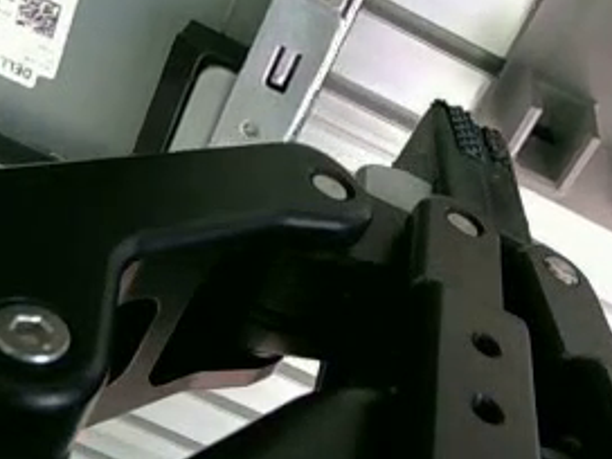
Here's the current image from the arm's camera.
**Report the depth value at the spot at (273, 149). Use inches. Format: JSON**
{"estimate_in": 5}

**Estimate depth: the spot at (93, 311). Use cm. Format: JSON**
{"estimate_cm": 8}

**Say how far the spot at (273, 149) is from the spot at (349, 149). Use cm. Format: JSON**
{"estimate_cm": 29}

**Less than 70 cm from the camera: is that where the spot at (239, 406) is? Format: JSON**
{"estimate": true}

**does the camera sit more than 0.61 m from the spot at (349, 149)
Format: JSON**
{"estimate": false}

